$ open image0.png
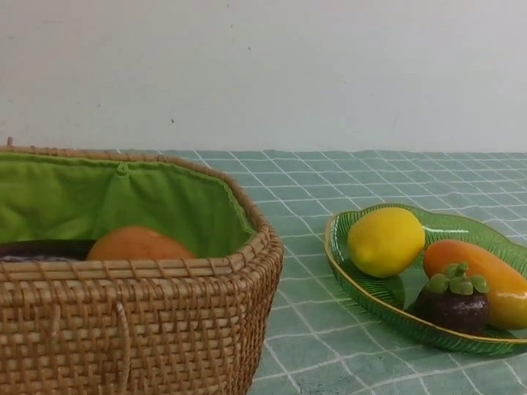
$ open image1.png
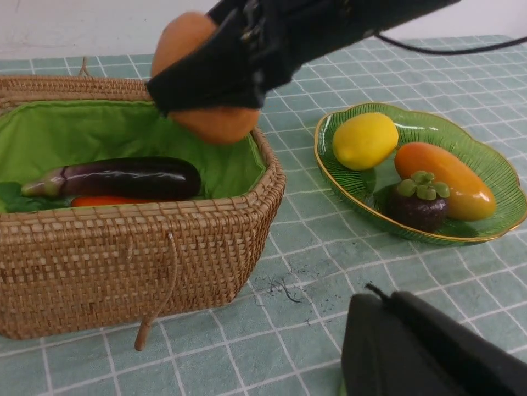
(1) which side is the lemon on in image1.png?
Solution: right
